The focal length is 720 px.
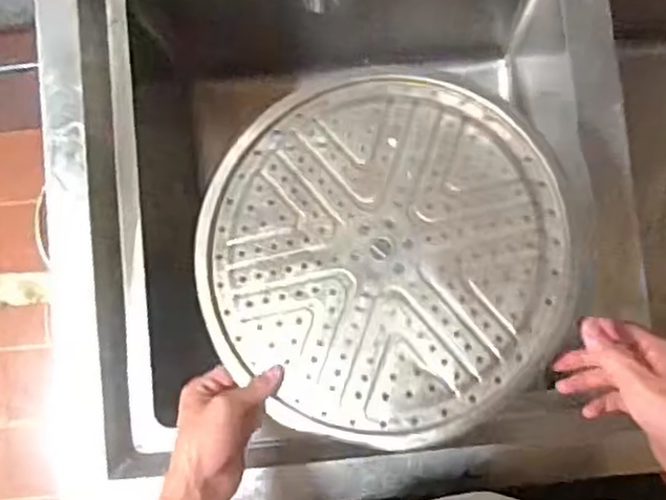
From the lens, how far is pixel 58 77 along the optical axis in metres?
0.718

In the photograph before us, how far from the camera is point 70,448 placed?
2.256ft

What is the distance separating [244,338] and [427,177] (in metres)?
0.211

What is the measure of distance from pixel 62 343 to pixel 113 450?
0.112 meters

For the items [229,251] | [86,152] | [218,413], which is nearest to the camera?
[218,413]

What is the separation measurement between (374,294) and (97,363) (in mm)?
281

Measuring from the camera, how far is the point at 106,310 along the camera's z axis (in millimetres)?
703

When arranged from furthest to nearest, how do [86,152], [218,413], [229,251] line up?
[86,152], [229,251], [218,413]

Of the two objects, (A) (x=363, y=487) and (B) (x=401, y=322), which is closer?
(B) (x=401, y=322)

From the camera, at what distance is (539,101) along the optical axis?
0.908 meters

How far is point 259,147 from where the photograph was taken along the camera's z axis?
2.170 feet

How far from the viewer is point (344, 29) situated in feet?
3.360

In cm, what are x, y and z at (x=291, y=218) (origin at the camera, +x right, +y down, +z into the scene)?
(-3.6, -2.7, 64.5)

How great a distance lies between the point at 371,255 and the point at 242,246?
0.382 feet

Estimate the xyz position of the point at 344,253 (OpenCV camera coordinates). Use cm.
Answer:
(1.1, 0.3, 62.8)

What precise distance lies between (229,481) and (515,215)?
322 millimetres

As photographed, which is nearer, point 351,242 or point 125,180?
point 351,242

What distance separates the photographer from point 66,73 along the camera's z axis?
71.6cm

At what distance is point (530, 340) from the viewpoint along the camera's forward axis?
58.4 centimetres

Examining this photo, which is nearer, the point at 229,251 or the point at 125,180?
the point at 229,251

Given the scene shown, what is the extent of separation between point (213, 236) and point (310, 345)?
0.132 m

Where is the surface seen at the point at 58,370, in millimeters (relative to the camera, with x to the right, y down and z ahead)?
(-258, 115, 700)

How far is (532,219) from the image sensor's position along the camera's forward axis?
59.4 cm
